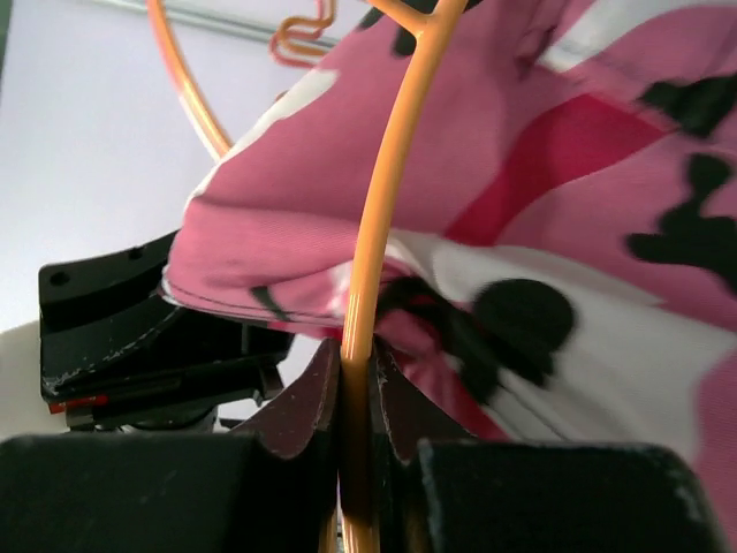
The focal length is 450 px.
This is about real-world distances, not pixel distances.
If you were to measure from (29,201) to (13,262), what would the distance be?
11.8 centimetres

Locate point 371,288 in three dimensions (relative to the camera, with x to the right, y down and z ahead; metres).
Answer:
(0.001, 0.002, 0.120)

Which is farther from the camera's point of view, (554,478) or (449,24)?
(449,24)

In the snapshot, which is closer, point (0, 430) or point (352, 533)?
point (352, 533)

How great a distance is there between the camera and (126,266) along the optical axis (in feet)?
0.615

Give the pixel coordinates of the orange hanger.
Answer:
[396, 173]

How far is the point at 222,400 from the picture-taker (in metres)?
0.209

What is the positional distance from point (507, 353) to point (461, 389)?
18 millimetres

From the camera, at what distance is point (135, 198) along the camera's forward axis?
2.880 ft

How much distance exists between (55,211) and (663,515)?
103.2 cm

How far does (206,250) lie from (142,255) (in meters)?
0.050

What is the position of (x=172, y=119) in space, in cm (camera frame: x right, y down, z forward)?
(-39.0, -32.0, 89.0)

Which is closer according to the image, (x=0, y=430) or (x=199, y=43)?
(x=0, y=430)

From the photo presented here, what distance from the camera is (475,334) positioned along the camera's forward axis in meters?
0.140

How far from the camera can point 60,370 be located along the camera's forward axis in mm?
164

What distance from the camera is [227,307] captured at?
0.524ft

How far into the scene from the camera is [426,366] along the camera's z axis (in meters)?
0.142

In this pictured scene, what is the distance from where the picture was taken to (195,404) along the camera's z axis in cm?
20.5
